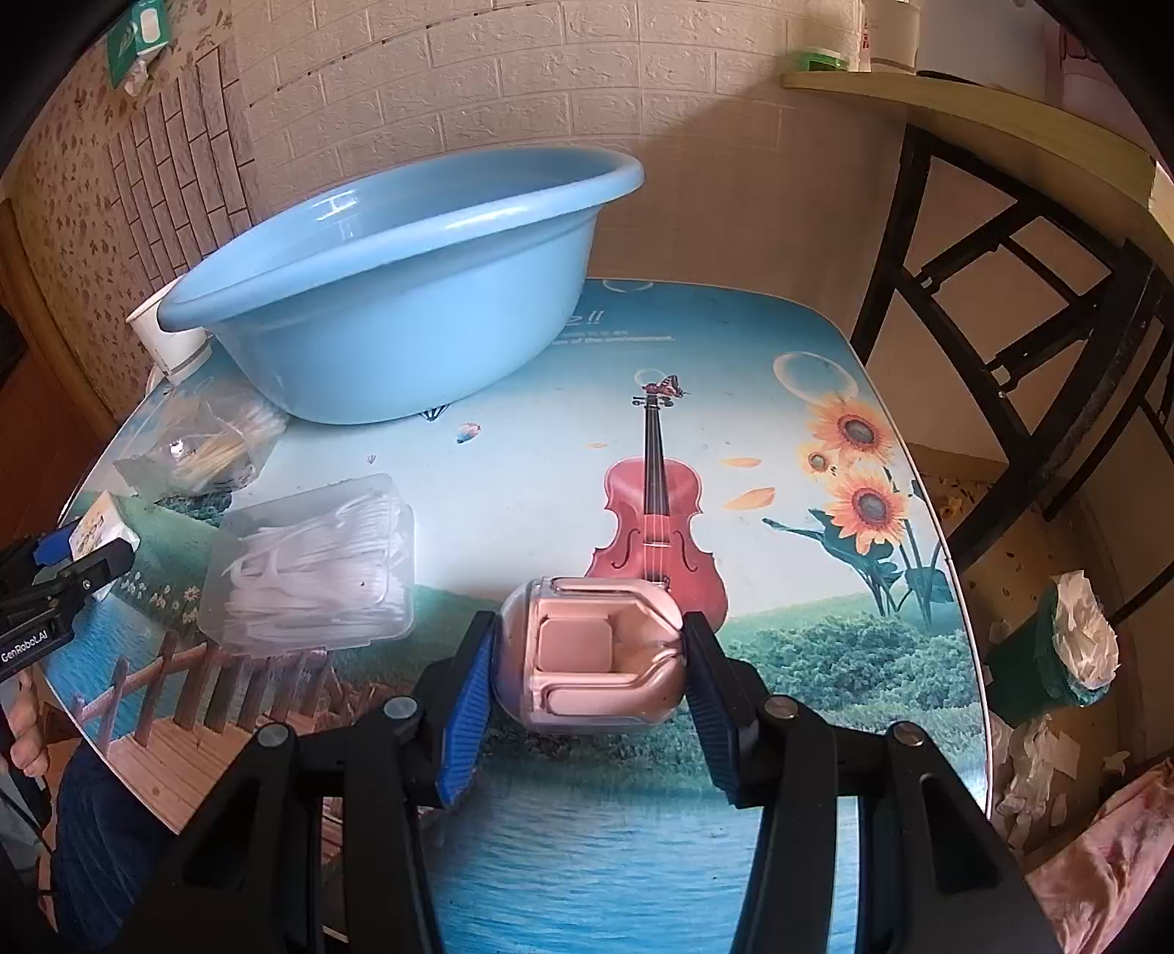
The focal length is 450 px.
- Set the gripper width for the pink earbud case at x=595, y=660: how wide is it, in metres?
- 0.045 metres.
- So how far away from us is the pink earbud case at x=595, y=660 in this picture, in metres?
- 0.103 metres.
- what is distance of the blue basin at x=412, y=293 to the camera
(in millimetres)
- 134 millimetres.
